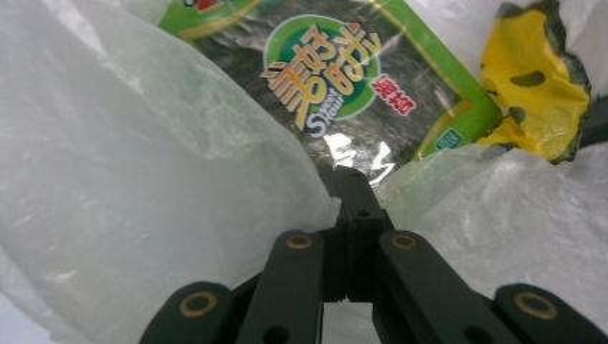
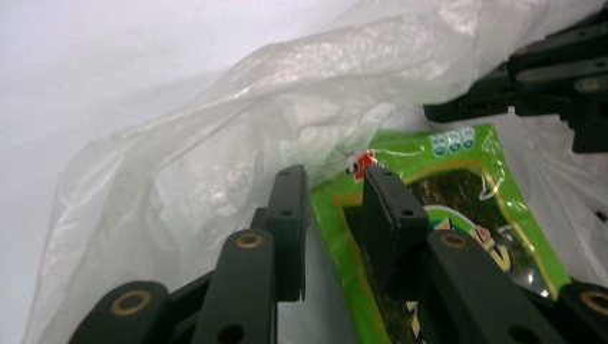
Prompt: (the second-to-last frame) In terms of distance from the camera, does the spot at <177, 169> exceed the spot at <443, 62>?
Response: no

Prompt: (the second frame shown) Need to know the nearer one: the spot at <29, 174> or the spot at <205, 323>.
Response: It's the spot at <205, 323>.

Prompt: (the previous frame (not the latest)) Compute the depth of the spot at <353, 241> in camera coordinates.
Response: I'd estimate 3.0 in.

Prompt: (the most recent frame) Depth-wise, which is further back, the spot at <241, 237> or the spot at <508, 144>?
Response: Probably the spot at <508, 144>.

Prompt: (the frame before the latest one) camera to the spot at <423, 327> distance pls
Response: Close to 1.9 in.

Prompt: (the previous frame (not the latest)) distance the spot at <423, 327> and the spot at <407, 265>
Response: Estimated: 0.5 in.

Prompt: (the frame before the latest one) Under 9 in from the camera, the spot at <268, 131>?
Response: yes

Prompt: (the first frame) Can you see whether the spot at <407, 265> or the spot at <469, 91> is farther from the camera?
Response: The spot at <469, 91> is further.

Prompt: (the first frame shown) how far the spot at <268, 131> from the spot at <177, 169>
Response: About 1.2 in apart.

